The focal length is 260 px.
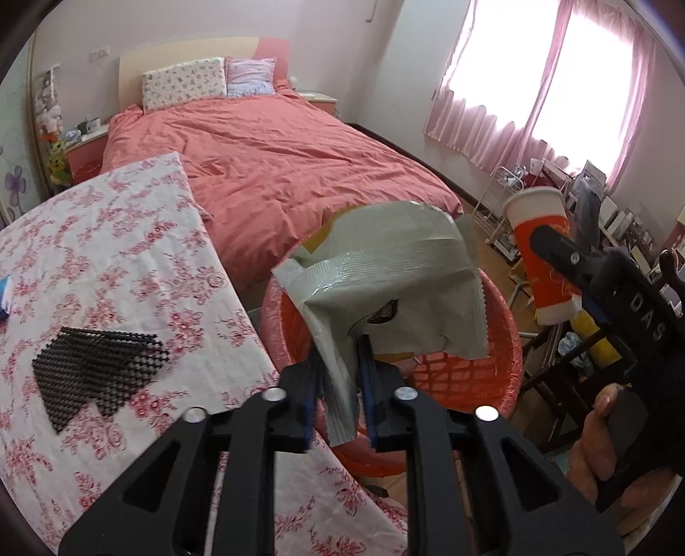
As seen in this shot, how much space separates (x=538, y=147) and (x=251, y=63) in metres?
2.404

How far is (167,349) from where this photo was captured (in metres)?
0.155

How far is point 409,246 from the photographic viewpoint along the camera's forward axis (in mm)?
109

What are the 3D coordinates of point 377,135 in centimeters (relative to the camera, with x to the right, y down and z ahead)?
(41.9, -165.5, 272.1)

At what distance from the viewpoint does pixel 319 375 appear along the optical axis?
0.092 m

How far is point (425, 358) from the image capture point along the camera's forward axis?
402 mm

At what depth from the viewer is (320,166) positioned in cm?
92.8

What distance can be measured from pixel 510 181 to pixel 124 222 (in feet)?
6.567

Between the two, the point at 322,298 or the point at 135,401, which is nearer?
the point at 322,298

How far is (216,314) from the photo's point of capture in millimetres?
186

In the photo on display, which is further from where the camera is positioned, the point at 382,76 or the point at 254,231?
the point at 382,76

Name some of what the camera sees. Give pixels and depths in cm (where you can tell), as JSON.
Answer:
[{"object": "pink floral cloth", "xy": [107, 265]}, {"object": "red laundry-style basket", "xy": [496, 372], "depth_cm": 24.5}, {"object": "grey-green snack wrapper", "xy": [385, 282], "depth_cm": 10.3}, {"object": "salmon cover", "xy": [274, 158], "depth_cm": 93.1}]

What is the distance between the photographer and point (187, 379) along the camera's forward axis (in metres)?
0.148

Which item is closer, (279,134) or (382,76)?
(279,134)

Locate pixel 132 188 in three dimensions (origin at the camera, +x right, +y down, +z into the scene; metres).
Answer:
(-0.290, -0.125, 0.265)

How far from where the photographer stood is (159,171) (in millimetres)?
303

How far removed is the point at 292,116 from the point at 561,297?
1.663 m

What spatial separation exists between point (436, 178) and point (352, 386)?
1257 mm
